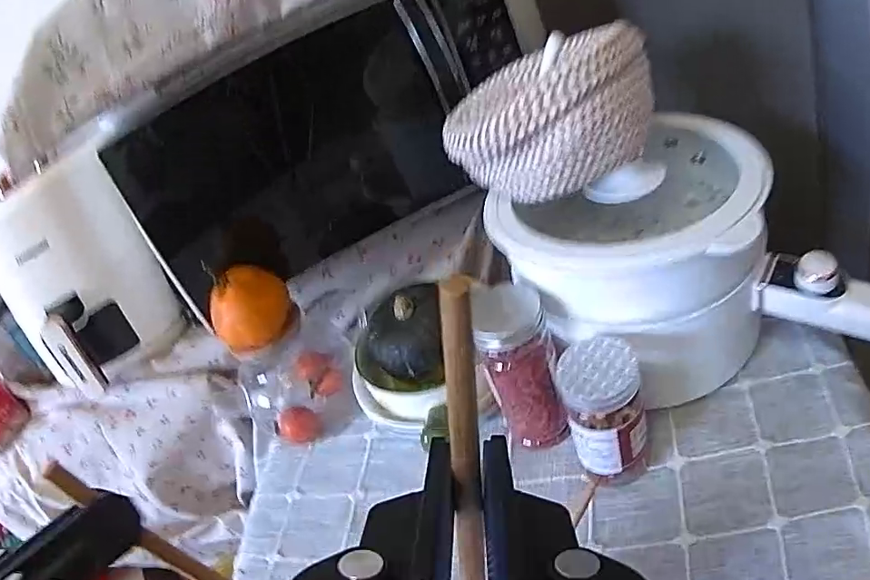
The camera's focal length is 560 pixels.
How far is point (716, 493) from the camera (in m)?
0.395
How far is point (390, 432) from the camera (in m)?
0.556
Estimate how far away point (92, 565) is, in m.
0.120
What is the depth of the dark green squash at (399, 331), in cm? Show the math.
Actual span ≈ 8.5 cm
Edge pixels: (398, 289), (402, 382)
Apparent span = √((402 - 398)² + (382 - 289)²) = 93 px
Distance = focal length × actual span / apparent span = 560 × 8.5 / 93 = 51.2 cm
